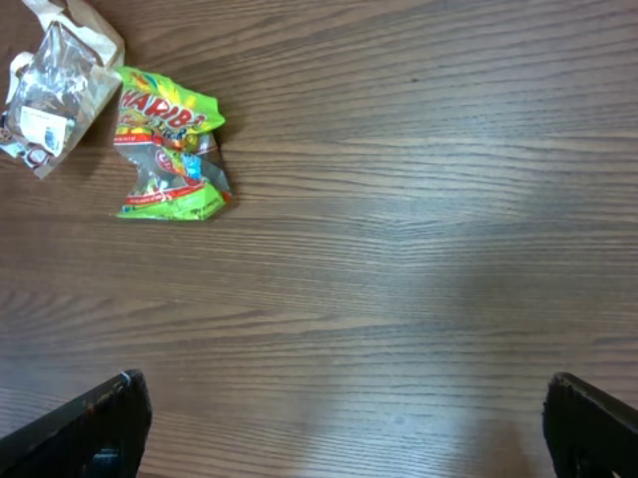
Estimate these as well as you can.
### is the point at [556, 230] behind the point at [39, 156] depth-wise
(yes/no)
no

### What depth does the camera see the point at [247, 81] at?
0.424 m

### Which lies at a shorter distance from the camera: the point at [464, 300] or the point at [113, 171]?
the point at [464, 300]

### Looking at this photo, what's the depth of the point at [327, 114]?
0.401 m

